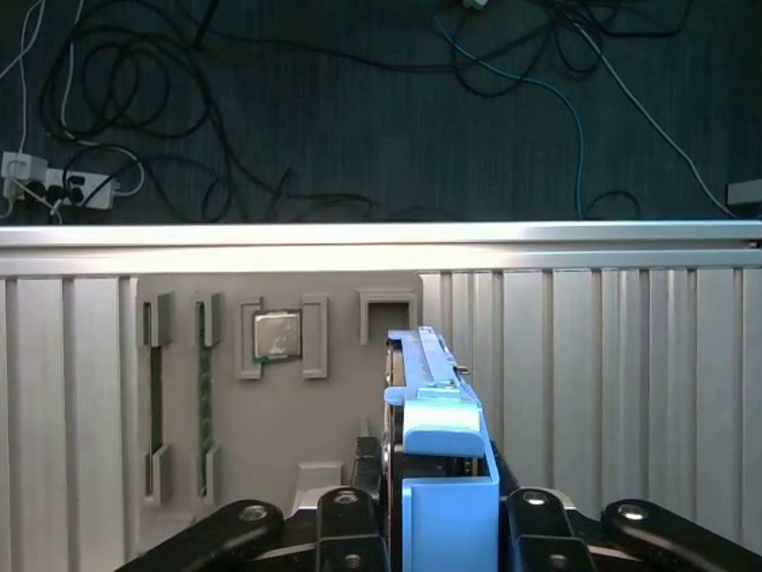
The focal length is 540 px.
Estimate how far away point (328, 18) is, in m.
1.228
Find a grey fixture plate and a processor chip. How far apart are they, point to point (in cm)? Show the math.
Grey fixture plate: pixel (335, 396), depth ≈ 39.5 cm
Processor chip: pixel (277, 336), depth ≈ 38.4 cm
Gap across the image ≈ 6.2 cm
Depth gap = 39.5 − 38.4 = 1.1 cm
Straight-line distance = √(gap across the image² + depth gap²) = √(6.2² + 1.1²) = 6.3 cm
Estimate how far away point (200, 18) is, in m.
1.210
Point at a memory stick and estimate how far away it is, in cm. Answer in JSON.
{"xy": [201, 390], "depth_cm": 37.7}
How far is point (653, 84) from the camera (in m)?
1.285
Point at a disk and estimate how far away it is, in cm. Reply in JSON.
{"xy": [435, 457], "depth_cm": 12.1}
